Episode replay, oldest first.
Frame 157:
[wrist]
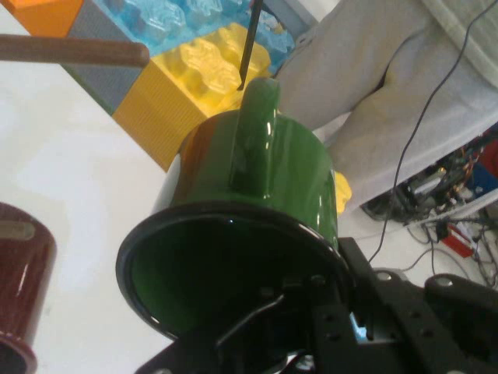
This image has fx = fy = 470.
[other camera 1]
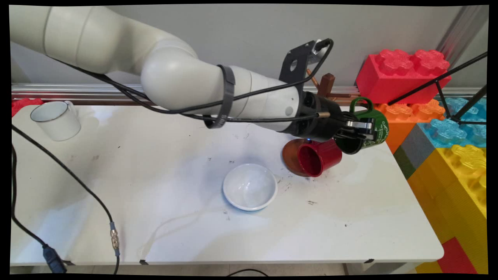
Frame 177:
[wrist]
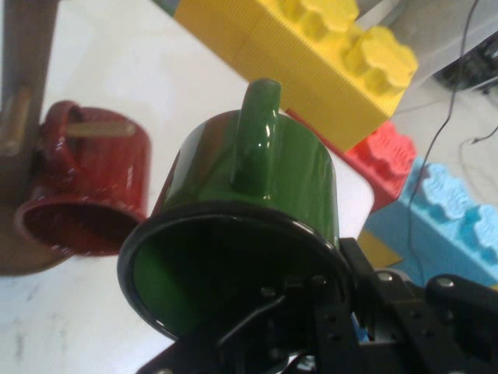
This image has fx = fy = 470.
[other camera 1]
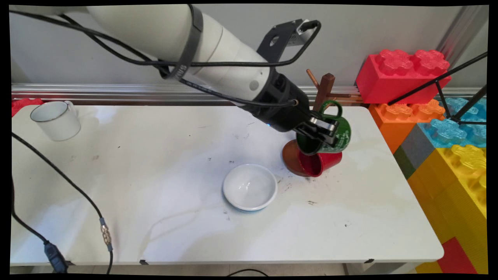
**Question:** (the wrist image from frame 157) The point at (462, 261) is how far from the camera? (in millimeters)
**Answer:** I'd estimate 2199 mm.

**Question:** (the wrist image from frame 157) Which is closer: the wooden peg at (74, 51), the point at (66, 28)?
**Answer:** Closer: the wooden peg at (74, 51)

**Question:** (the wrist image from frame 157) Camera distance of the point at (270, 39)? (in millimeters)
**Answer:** 1073 mm, roughly.

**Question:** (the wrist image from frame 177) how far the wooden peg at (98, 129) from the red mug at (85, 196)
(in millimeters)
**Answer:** Roughly 47 mm.

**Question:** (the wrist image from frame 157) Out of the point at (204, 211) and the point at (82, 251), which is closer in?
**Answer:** The point at (204, 211), I think.

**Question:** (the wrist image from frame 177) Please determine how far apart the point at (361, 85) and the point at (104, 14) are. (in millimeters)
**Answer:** Roughly 485 mm.

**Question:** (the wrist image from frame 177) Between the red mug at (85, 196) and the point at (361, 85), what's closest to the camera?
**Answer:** The red mug at (85, 196), I think.

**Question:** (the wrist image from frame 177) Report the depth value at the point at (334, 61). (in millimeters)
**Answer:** Its depth is about 864 mm.

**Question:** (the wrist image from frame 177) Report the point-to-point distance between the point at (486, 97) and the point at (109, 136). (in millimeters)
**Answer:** About 1995 mm.

